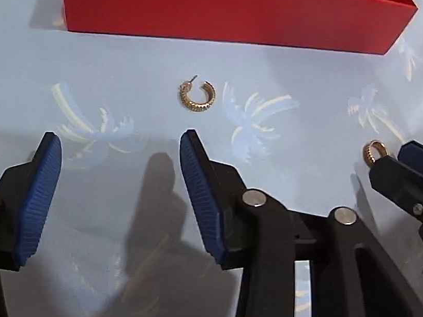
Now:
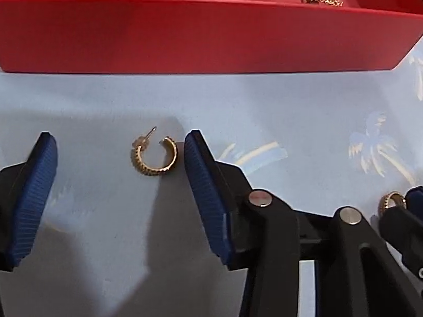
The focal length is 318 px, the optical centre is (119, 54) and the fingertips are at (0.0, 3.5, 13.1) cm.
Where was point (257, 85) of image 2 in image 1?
[273, 53]
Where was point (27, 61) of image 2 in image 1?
[92, 20]
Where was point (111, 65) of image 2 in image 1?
[158, 28]
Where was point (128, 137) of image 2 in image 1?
[173, 83]
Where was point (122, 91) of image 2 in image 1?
[166, 48]
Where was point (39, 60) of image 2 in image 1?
[103, 20]
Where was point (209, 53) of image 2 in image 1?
[237, 22]
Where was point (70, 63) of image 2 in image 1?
[127, 24]
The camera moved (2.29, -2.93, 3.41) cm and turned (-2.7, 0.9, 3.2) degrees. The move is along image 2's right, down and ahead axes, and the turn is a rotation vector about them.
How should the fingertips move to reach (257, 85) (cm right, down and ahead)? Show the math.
In image 1: (273, 53)
Lens distortion: significant, but it mostly cancels in the depth
Corrected for the turn = (273, 53) rotated by (2.7, -0.9, -3.2) degrees = (266, 30)
Shift in y = 30 - 85 = -55 px
Pixels from centre = 30 - 54 = -24 px
Depth = (focal length * move down - pixels from centre * move ahead) / shift = (318 * (-2.93) - (-24) * 3.41) / (-55) = (-931.74 - (-81.84)) / (-55) = -849.9 / (-55) = 15.5 cm
Right of the camera ≈ 7.2 cm
Down from the camera ≈ 1.6 cm
From the fingertips = (right, down, depth) - fingertips = (7.2, 1.6, 15.5) - (0.0, 3.5, 13.1) = (7.2, -1.9, 2.4) cm
Is that point where the fingertips would close? no
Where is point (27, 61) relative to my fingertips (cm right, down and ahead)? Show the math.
In image 1: (92, 20)
Lens distortion: small
Corrected for the turn = (92, 20) rotated by (2.7, -0.9, -3.2) degrees = (84, 6)
Shift in x = 84 - 27 = 57 px
Pixels from centre = 84 - 119 = -35 px
Depth = (focal length * move right - pixels from centre * move ahead) / shift = (318 * 2.29 - (-35) * 3.41) / 57 = (728.22 - (-119.35)) / 57 = 847.57 / 57 = 14.9 cm
Right of the camera = (x - centre x) * depth / focal length = (27 - 119) * 14.9 / 318 = -4.3 cm
Down from the camera = (y - centre y) * depth / focal length = (61 - 54) * 14.9 / 318 = 0.3 cm
From the fingertips = (right, down, depth) - fingertips = (-4.3, 0.3, 14.9) - (0.0, 3.5, 13.1) = (-4.3, -3.2, 1.8) cm
Is that point where the fingertips would close? no
